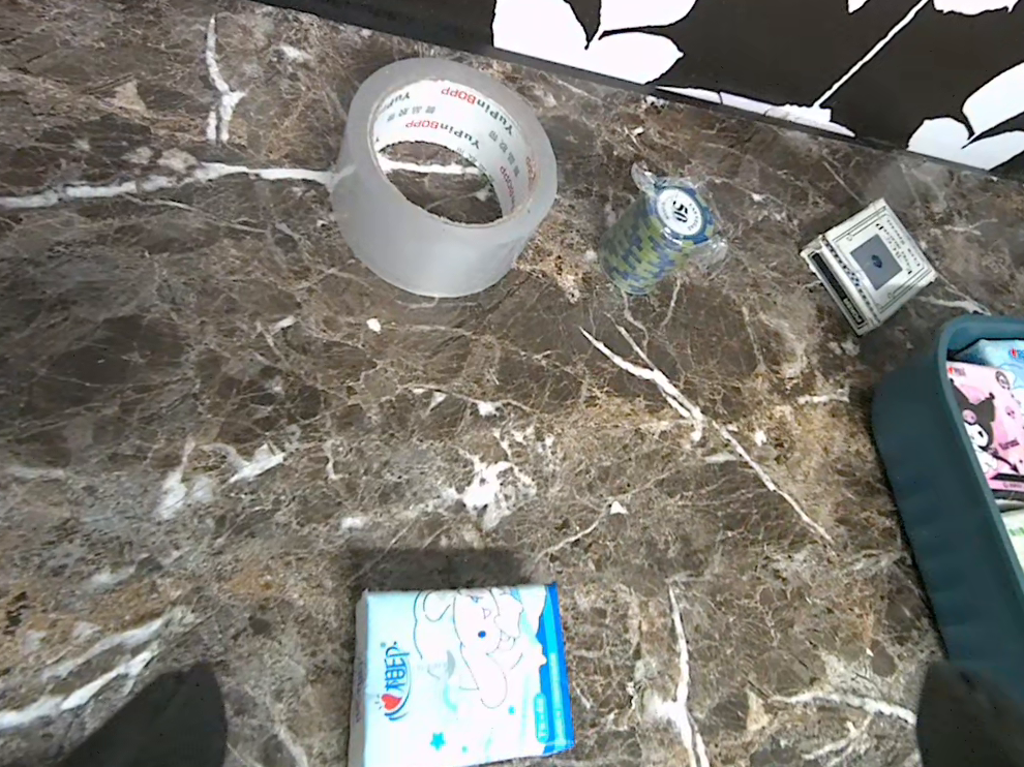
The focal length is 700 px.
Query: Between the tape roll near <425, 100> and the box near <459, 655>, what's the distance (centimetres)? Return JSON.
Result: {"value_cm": 23.2}
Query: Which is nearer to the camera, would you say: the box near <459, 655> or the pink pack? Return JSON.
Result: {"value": "box"}
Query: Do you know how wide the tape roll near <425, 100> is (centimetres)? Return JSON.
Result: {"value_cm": 9.0}
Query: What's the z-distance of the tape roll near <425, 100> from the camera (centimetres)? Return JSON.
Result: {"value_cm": 34.0}
